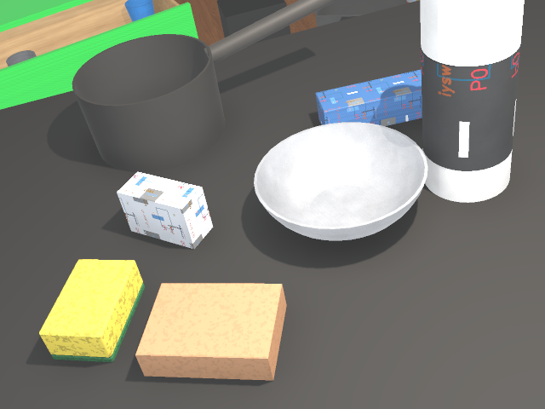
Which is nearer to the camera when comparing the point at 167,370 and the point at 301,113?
the point at 167,370

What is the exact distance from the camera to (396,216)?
0.638 metres

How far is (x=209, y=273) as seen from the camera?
2.227 ft

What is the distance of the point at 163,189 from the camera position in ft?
2.306

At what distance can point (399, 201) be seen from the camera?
2.288ft

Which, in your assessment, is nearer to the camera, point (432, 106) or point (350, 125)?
point (432, 106)

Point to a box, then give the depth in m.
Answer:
[165,209], 0.689 m

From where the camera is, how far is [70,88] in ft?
5.187

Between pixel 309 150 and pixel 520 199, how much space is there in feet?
0.735

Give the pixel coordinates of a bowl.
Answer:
(341, 180)

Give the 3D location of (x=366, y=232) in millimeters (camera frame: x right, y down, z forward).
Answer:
(86, 25, 637)

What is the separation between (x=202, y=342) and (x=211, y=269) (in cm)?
12.0

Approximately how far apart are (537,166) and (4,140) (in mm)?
676

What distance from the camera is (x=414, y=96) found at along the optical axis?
806 millimetres

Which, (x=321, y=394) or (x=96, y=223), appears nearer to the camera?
(x=321, y=394)

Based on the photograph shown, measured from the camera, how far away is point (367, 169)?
748mm

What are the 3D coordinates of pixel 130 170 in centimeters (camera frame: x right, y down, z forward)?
(-17.0, -4.0, 83.3)

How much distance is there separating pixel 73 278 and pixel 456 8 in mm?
416

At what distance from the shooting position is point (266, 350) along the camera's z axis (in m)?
0.557
